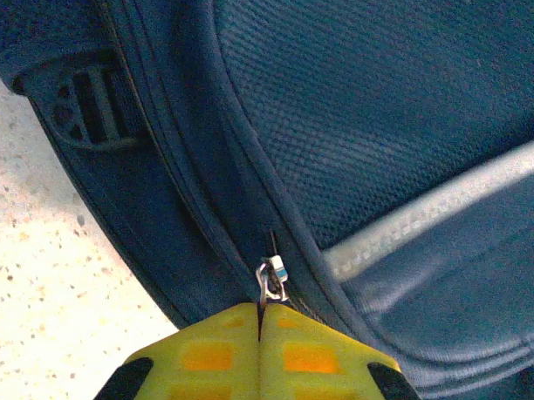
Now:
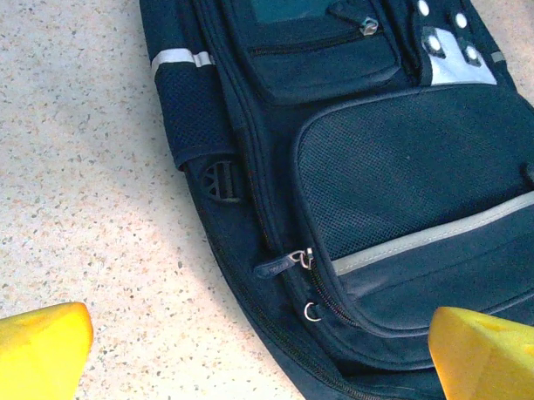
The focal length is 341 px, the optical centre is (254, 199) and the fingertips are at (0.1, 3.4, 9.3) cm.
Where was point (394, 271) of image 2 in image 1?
[449, 247]
